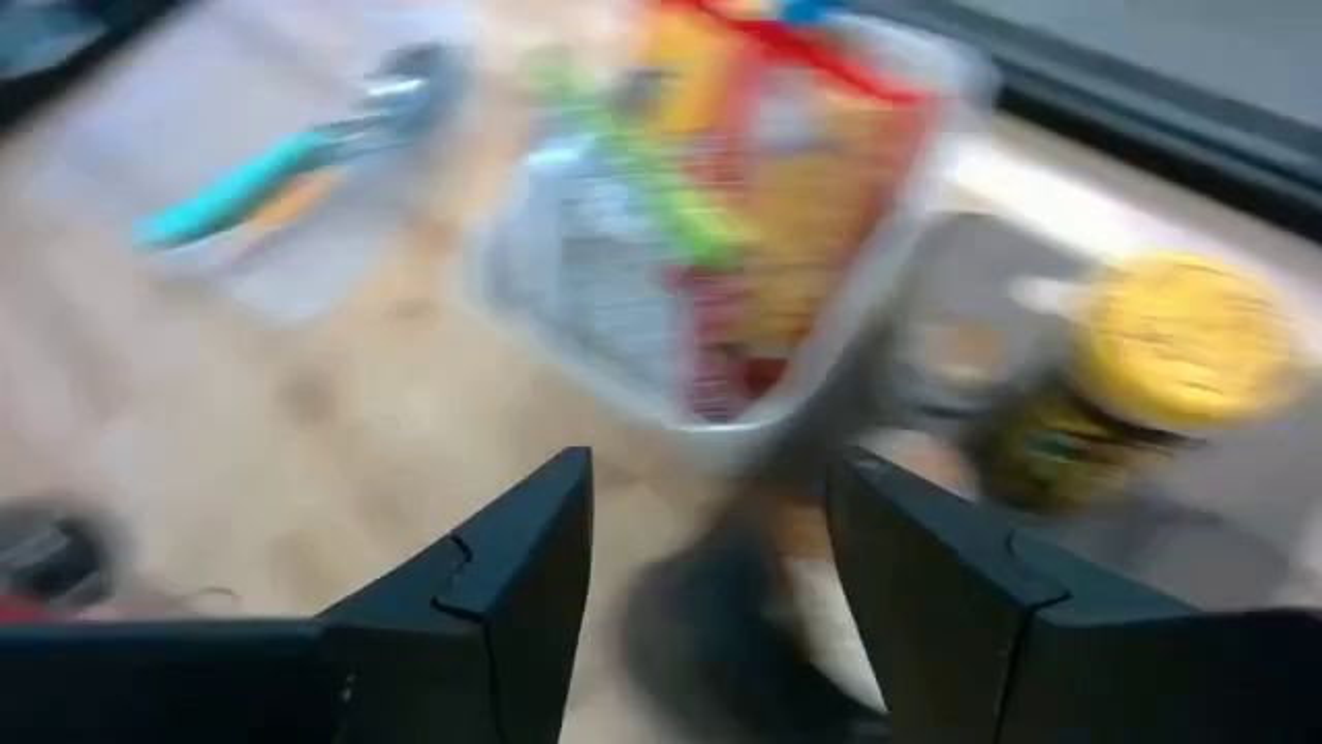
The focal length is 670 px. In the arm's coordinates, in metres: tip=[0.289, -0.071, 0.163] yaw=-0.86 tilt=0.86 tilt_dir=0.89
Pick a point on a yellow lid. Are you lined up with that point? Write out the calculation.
Yellow lid: pixel (1186, 337)
Where the gripper would land, going straight down: (772, 618)
Gap right in the picture ≈ 0.114 m
Gap up in the picture ≈ 0.051 m
Picture right, in the arm's axes = (cos(yaw), sin(yaw)) = (cos(-0.86), sin(-0.86)) = (0.652, -0.758)
Picture up, in the arm's axes = (-sin(yaw), cos(yaw)) = (0.758, 0.652)
Move = gap right × picture right + gap up × picture up = 0.114 × (0.652, -0.758) + 0.051 × (0.758, 0.652) = (0.113, -0.053) m
New position = tip + move = (0.289, -0.071) + (0.113, -0.053) = (0.402, -0.124) m
Length of the move = √(0.113² + (-0.053)²) = 0.125 m
Lined up (within 0.02 m)? 0.125 ≥ 0.02, so no
